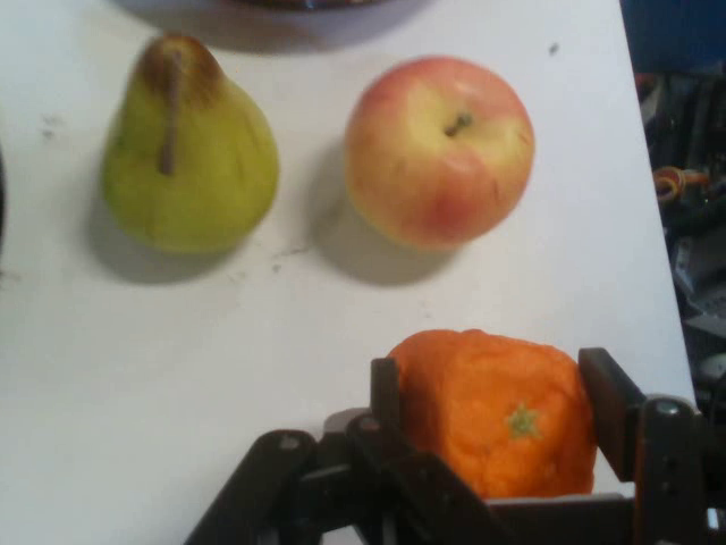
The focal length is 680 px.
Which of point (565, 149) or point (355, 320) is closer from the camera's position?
point (355, 320)

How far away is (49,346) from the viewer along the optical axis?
0.289m

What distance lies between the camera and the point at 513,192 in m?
0.277

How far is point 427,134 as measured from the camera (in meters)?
0.266

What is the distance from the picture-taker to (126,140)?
25.2cm

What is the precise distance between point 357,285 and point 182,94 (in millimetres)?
121

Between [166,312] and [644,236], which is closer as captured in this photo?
[166,312]

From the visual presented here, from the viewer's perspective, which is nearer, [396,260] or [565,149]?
[396,260]

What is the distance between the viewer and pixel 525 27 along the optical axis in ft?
1.250

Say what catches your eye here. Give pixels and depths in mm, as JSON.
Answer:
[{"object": "apple", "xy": [438, 151], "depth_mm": 263}, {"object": "pear", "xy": [186, 149], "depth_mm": 249}]

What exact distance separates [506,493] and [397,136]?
0.505ft

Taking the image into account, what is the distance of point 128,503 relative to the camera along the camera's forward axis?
0.276 metres

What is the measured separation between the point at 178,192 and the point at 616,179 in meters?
0.226

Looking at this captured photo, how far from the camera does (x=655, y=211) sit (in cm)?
35.8

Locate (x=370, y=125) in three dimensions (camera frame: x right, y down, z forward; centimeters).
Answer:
(0.3, -5.7, 26.9)

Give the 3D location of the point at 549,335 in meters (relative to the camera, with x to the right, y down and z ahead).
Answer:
(0.088, 0.030, 0.327)

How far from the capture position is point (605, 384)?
6.24 inches
